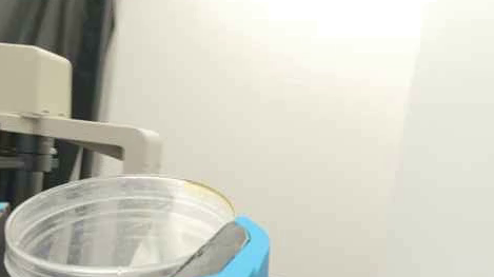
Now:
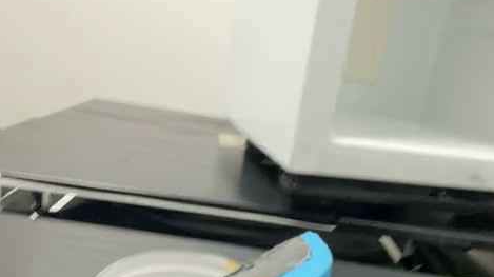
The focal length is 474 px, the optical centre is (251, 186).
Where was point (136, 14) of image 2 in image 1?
[271, 187]
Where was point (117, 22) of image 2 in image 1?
[253, 195]
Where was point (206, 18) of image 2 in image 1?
[339, 191]
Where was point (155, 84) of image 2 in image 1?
[285, 253]
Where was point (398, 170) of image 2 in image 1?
out of view
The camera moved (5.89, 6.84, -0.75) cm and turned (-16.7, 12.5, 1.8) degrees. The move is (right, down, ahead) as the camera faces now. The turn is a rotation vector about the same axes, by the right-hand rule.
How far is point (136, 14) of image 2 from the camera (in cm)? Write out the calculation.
Match in image 1: (271, 187)
Lens distortion: small
Without the rotation = (271, 187) rotated by (16.7, -12.5, -1.8) degrees = (162, 44)
Parallax in y = 44 - 14 = 30 px
Pixels from centre = 44 - 186 = -142 px
Depth = (focal length × move down - pixels from centre × move ahead) / parallax = (474 × 6.84 - (-142) × (-0.75)) / 30 = (3242.16 - 106.5) / 30 = 3135.66 / 30 = 104.5 cm
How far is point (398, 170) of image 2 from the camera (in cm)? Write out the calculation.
Match in image 1: out of view, so can't triangulate
Depth by eye ≈ 42.5 cm
